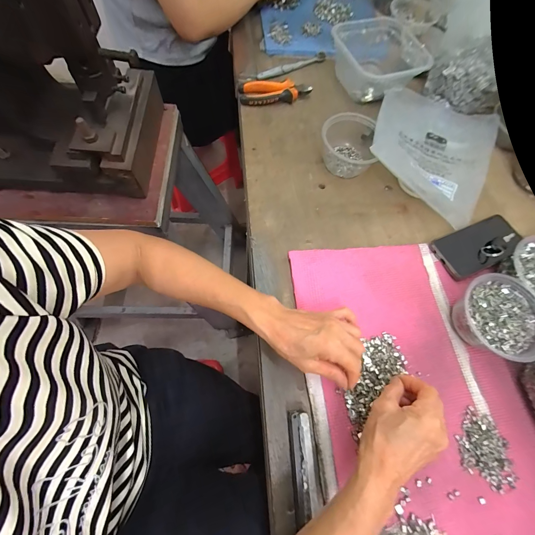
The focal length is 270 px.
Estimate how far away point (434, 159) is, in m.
0.473
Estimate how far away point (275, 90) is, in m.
0.546
